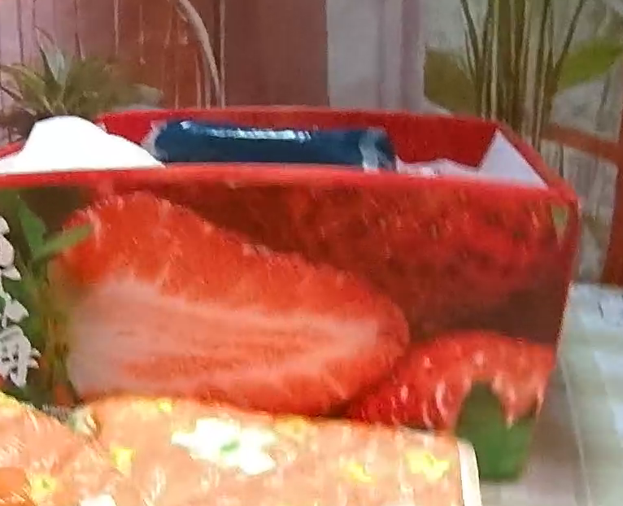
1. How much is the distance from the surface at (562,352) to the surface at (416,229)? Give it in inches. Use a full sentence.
The distance separating the surface at (562,352) and the surface at (416,229) is roughly 8.2 inches.
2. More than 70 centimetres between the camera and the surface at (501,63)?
no
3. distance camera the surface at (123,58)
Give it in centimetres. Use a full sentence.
In camera coordinates, the surface at (123,58) has a depth of 65.4 centimetres.
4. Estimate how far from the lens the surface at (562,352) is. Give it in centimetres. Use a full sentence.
The z-distance from the camera to the surface at (562,352) is 37.2 centimetres.
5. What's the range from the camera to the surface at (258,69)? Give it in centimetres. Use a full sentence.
In this image, the depth of the surface at (258,69) is roughly 61.4 centimetres.
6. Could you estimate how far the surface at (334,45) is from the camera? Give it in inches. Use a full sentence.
The camera is separated from the surface at (334,45) by 22.9 inches.
